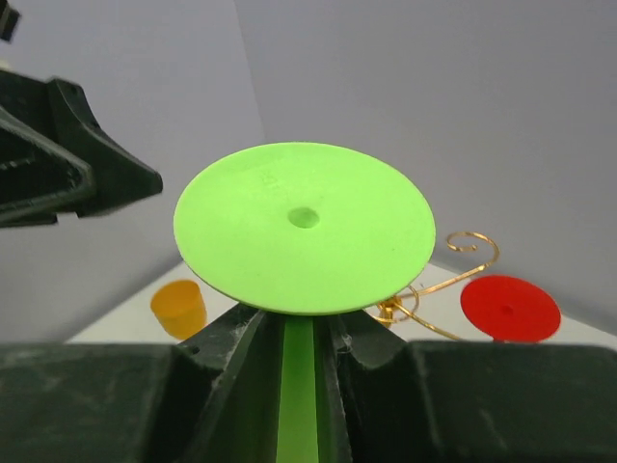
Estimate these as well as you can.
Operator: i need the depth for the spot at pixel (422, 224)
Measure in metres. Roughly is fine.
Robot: 0.10
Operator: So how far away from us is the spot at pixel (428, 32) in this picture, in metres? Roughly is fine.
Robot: 0.62
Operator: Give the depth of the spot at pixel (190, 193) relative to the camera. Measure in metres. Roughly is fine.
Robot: 0.11
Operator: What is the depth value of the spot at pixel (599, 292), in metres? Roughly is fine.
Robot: 0.67
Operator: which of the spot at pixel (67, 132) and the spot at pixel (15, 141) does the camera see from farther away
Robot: spot at pixel (67, 132)
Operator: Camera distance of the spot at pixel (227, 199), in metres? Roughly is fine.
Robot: 0.11
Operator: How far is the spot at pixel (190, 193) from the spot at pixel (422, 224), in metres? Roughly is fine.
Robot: 0.07
